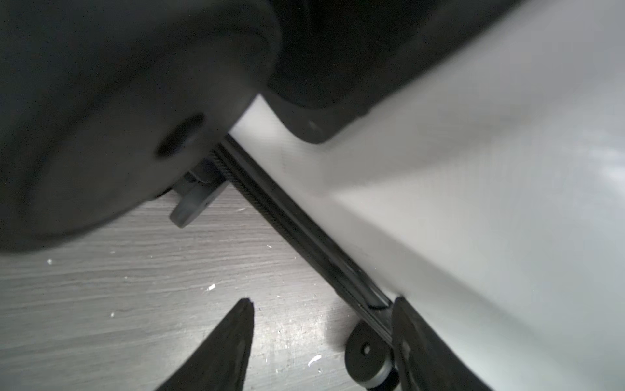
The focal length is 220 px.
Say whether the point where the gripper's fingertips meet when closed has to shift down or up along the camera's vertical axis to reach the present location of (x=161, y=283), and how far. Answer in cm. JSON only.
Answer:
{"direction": "down", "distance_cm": 2.7}

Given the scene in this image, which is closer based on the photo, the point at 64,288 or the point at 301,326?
the point at 64,288

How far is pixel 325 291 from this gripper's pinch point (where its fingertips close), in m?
0.165

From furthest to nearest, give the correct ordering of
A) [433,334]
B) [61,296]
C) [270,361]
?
1. [270,361]
2. [61,296]
3. [433,334]

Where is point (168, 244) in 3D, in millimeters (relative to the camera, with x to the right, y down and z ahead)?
(-134, 47, 194)

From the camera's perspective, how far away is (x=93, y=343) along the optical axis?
171mm

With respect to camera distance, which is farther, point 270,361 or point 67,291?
point 270,361

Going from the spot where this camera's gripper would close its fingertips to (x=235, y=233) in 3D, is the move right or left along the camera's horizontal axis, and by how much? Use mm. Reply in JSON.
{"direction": "left", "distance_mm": 82}

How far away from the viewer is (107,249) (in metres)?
0.178

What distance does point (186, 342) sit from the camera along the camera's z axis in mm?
194

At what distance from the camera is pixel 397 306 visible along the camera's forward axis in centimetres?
8.5

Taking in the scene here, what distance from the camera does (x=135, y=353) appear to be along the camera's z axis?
18.0 centimetres

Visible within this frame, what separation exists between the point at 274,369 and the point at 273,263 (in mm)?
99

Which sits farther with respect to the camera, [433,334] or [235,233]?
[235,233]

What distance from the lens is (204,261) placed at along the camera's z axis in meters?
0.204

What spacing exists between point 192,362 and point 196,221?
0.163 meters

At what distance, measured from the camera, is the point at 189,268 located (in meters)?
0.199

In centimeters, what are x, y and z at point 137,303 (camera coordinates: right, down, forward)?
(-15.2, 9.0, 18.3)

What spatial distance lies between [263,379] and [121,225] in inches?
7.39

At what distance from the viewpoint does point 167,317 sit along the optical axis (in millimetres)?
190

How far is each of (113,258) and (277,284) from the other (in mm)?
141

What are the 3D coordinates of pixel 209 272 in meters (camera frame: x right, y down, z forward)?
(-0.103, 0.074, 0.205)

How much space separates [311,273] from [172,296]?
13.2 cm

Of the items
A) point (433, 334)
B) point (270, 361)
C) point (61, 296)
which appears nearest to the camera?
point (433, 334)

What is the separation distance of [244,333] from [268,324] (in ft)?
0.521

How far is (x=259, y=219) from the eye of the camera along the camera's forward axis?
225 millimetres

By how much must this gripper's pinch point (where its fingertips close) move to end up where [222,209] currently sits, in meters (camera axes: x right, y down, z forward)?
(-0.093, -0.031, 0.118)
